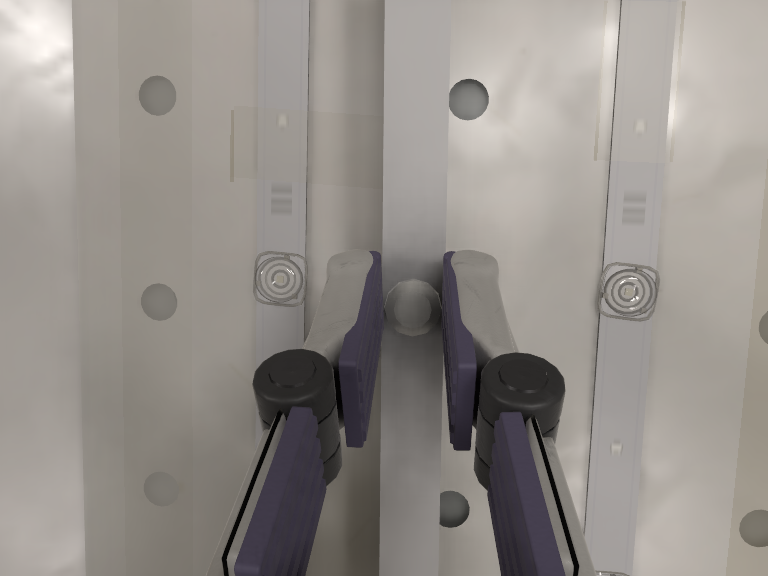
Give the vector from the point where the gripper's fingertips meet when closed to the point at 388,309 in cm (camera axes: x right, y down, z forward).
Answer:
(-0.5, -0.3, 1.4)

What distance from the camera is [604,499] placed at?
0.194 m

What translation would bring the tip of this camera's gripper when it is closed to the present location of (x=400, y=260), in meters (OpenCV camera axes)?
(-0.002, -0.016, 0.016)

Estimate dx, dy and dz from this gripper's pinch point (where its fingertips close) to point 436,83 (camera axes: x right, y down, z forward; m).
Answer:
(0.007, -0.062, 0.010)

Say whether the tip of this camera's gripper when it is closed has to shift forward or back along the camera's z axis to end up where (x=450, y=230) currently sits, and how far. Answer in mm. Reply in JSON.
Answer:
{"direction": "forward", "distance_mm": 55}

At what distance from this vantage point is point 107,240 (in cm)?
20.0

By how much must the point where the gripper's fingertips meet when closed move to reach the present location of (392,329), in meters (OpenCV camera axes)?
(-0.004, 0.003, 0.018)

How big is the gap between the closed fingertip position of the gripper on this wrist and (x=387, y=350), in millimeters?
22

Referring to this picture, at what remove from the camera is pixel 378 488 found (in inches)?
7.93

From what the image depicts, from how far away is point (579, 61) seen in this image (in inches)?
7.18

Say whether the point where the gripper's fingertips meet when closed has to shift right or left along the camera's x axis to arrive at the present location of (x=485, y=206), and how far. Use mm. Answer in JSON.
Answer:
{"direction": "right", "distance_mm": 28}

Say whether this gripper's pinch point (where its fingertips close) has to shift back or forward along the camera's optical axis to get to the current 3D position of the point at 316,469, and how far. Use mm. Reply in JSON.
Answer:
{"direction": "back", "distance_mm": 34}

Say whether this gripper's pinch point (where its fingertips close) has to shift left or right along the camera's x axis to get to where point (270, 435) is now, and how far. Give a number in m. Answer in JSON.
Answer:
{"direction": "left", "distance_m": 0.025}

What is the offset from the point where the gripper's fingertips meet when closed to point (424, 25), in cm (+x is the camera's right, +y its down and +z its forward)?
(0.4, -7.6, 0.8)

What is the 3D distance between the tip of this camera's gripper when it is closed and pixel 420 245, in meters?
0.025

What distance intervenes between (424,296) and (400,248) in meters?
0.015

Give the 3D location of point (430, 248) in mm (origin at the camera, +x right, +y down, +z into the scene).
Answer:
(13, -11, 151)

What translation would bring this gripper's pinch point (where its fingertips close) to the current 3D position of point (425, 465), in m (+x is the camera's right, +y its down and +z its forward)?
(0.005, 0.041, 0.022)

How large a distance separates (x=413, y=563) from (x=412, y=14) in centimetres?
15.1
